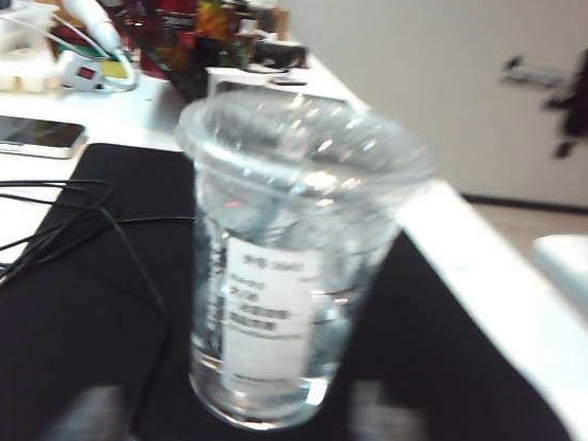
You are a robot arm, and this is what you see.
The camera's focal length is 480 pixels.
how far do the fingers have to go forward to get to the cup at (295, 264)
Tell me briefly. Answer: Still 6.5 cm.
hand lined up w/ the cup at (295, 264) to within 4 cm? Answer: Yes.
